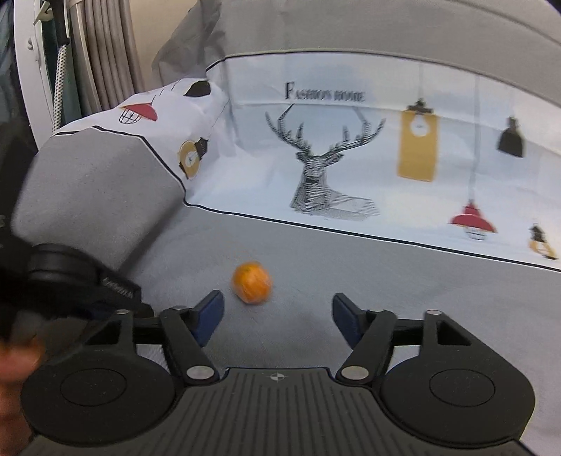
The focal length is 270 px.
object width the orange ... 4 centimetres
viewer distance to the orange ... 24 centimetres
